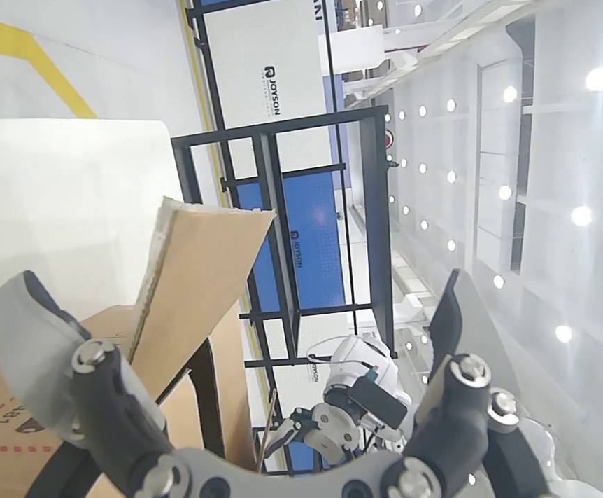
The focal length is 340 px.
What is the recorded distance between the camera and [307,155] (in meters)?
3.070

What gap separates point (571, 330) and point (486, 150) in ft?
9.279

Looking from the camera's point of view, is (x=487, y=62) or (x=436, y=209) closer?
(x=487, y=62)

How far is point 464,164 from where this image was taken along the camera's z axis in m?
5.607

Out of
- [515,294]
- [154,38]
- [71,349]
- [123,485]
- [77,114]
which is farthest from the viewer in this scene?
[515,294]

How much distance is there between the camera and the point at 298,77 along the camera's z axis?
286.3cm

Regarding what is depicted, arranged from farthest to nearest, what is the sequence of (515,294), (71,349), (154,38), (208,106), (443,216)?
(443,216)
(515,294)
(208,106)
(154,38)
(71,349)

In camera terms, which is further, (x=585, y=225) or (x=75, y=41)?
(x=585, y=225)

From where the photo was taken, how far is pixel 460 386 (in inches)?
3.02

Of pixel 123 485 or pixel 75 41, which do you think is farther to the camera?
pixel 75 41

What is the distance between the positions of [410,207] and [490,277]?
2162 millimetres

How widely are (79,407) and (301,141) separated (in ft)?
10.270

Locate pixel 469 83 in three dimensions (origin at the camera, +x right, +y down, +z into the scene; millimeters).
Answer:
(2644, -2615, 5342)

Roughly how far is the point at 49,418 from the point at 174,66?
9.028 feet

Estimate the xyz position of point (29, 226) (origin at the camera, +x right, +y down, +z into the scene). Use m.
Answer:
(-0.255, -0.021, 0.294)

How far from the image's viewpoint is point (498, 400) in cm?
8.0

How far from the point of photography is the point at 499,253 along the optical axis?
523.6 cm

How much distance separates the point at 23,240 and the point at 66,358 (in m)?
0.283

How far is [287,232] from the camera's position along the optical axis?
137.6 centimetres

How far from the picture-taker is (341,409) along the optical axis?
46.6 centimetres

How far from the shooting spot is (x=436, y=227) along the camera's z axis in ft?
21.271

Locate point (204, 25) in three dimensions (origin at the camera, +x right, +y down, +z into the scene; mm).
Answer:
(-815, -1884, 2776)

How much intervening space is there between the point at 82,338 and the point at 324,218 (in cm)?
318.1
